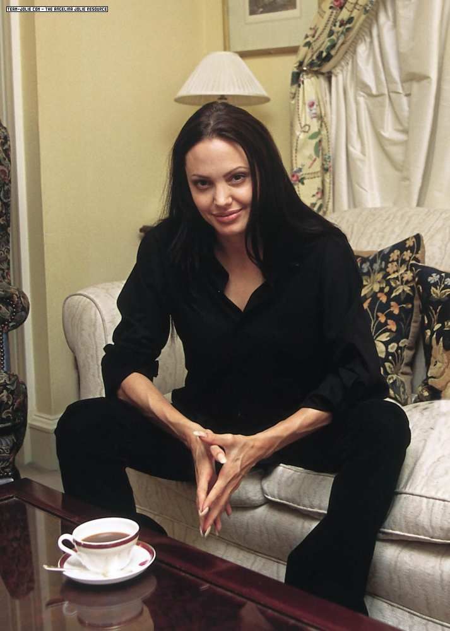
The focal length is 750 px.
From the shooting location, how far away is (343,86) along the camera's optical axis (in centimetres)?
275

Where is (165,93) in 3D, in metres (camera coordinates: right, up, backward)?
(-0.24, 0.90, -3.05)

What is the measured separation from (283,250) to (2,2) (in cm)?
158

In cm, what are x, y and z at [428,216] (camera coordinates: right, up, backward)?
(57, 28, -210)

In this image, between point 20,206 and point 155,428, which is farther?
point 20,206

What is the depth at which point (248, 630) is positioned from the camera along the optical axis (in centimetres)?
85

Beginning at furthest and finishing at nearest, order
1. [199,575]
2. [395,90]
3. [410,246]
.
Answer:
1. [395,90]
2. [410,246]
3. [199,575]

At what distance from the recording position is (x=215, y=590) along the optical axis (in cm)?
94

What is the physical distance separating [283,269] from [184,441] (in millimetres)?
396

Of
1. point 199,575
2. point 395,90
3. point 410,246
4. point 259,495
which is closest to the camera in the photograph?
point 199,575

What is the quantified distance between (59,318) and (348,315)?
4.82ft

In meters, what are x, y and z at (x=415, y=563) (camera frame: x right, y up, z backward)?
(0.33, -0.44, -1.32)

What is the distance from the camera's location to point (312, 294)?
1.49 m

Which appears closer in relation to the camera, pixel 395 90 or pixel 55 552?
pixel 55 552

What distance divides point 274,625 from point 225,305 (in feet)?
2.55

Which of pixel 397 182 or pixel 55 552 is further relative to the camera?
pixel 397 182

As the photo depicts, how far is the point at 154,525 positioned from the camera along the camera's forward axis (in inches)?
52.5

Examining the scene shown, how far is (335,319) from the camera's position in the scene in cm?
145

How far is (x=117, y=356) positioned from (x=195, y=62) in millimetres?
1984

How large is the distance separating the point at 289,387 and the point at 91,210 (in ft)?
4.86

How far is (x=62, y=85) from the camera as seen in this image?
2598 millimetres

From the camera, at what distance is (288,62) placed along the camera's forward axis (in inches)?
117

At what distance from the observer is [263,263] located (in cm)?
153
